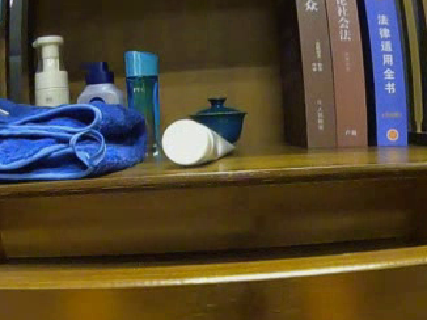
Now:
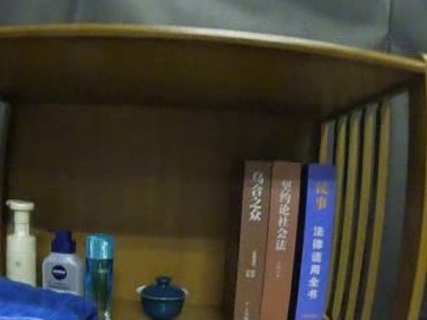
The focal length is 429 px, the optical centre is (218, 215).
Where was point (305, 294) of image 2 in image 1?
[383, 89]
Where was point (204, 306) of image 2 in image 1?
[266, 135]
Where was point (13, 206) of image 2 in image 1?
[39, 42]
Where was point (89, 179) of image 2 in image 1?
[121, 24]
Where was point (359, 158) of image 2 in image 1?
out of view
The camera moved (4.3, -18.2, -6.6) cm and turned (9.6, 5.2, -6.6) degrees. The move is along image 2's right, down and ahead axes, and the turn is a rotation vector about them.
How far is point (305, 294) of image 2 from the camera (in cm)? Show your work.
Same point in image 1: (383, 89)
Lens distortion: too large to triangulate
Depth by eye ≈ 54.5 cm
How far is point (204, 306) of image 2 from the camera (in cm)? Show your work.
Same point in image 1: (266, 135)
Lens distortion: too large to triangulate
Depth by eye ≈ 69.8 cm
